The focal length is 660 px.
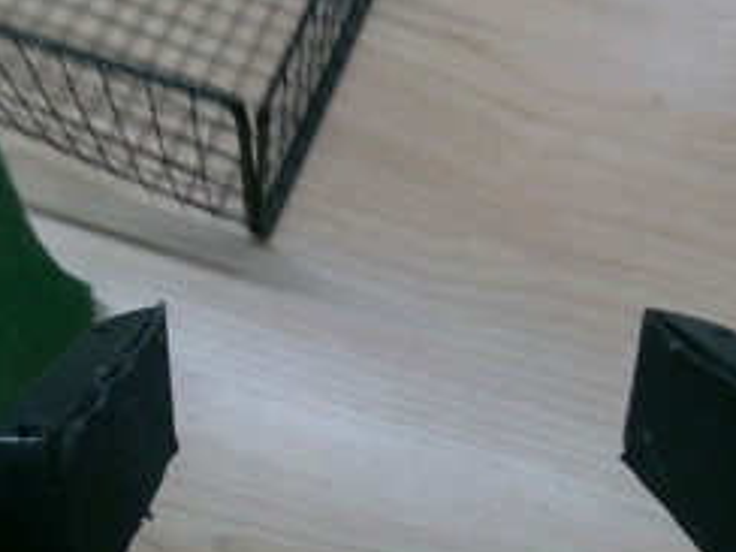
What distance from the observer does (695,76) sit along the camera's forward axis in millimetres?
295

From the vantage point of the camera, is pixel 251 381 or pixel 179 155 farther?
pixel 179 155

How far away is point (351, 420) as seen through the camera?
0.218 metres

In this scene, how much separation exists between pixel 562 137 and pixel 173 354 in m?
0.176

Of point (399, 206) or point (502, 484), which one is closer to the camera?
point (502, 484)

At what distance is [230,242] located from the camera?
0.786ft

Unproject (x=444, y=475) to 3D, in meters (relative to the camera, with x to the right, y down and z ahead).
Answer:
(0.025, 0.066, 0.214)

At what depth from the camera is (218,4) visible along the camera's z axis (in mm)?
282

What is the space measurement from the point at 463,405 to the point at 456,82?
13.7cm

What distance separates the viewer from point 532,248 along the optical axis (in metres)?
0.251

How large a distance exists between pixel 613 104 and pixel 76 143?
0.219 metres

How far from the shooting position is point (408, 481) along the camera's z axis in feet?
0.696

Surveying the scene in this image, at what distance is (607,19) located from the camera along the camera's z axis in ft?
0.996

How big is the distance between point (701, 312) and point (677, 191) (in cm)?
5.2

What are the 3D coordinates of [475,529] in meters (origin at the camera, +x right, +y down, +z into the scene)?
(0.034, 0.081, 0.208)

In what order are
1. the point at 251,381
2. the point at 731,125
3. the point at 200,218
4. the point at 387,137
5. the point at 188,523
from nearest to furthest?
1. the point at 188,523
2. the point at 251,381
3. the point at 200,218
4. the point at 387,137
5. the point at 731,125

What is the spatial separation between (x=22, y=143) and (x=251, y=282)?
0.348ft

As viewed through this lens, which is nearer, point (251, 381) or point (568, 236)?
point (251, 381)

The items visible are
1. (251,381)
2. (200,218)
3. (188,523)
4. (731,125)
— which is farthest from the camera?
(731,125)

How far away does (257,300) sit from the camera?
232 mm

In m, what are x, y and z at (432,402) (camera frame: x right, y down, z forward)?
(0.022, 0.043, 0.224)

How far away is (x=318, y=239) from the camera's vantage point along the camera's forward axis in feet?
0.799

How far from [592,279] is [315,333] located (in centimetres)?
10.6
